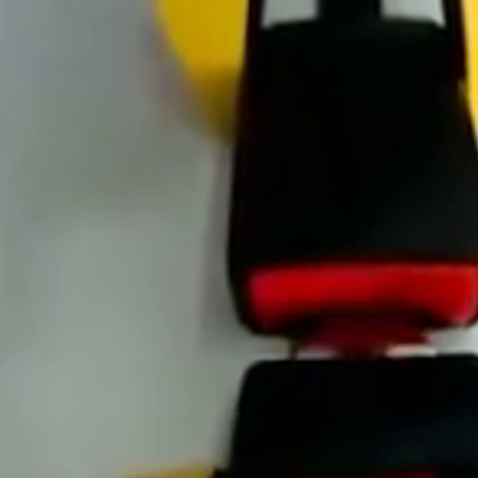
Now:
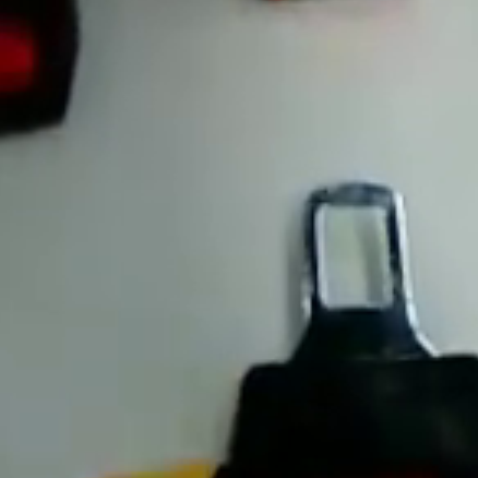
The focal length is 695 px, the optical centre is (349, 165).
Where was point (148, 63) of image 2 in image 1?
out of view
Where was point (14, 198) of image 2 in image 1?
out of view
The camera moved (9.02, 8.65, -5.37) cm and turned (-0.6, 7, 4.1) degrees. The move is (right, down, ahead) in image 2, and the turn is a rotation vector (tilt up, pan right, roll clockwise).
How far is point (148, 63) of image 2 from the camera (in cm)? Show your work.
Match in image 1: out of view, so can't triangulate
Depth ≈ 18.3 cm
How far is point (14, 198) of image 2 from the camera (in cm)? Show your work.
Match in image 1: out of view, so can't triangulate
Depth ≈ 15.9 cm
